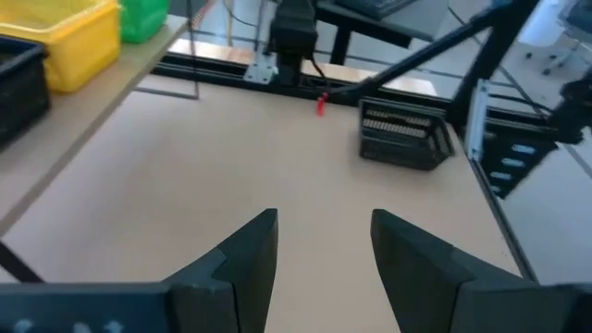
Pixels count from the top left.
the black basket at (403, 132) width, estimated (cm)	15
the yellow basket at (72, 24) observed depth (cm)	26
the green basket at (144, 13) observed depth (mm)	373
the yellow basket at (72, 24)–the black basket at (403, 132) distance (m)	0.50
